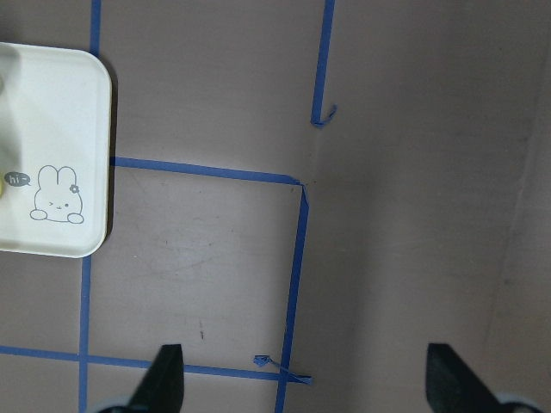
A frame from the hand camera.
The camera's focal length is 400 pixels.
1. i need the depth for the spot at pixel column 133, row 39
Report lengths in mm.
419
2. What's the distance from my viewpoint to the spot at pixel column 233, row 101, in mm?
430
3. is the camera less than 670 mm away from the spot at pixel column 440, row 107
Yes.
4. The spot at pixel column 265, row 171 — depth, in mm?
443
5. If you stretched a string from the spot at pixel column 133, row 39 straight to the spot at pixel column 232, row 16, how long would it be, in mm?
107
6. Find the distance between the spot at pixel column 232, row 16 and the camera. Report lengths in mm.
416
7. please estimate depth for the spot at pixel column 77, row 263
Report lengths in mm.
458
